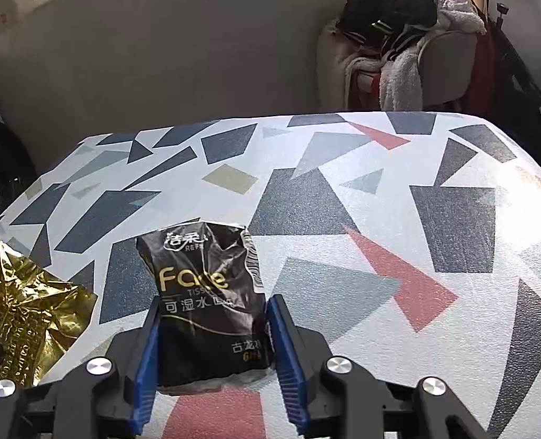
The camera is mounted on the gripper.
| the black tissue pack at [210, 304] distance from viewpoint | 103 mm |
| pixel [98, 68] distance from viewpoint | 1018 mm |
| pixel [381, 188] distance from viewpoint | 369 mm |
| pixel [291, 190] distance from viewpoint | 396 mm |
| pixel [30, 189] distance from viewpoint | 556 mm |
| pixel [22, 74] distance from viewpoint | 899 mm |
